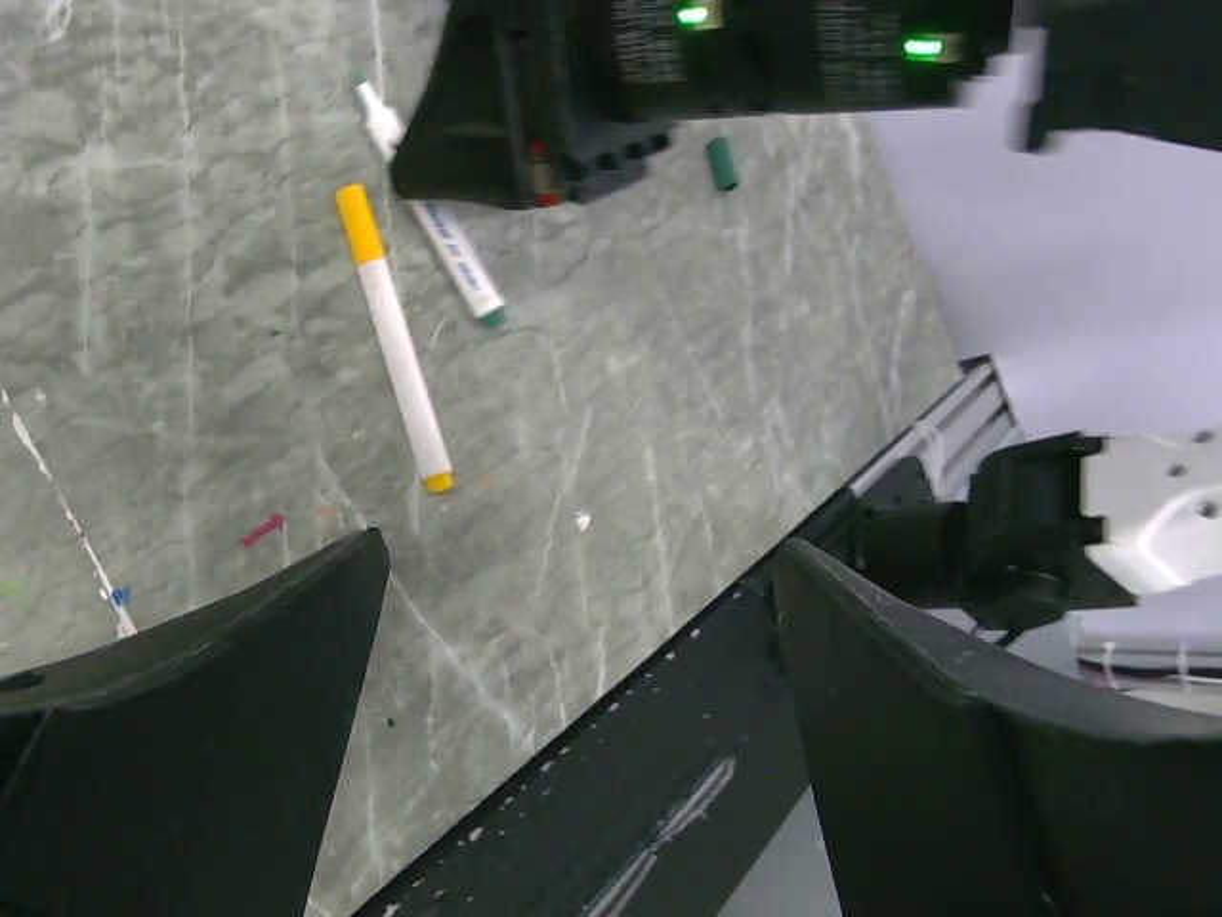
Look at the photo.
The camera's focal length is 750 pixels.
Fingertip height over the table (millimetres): 149
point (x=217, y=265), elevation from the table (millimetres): 0
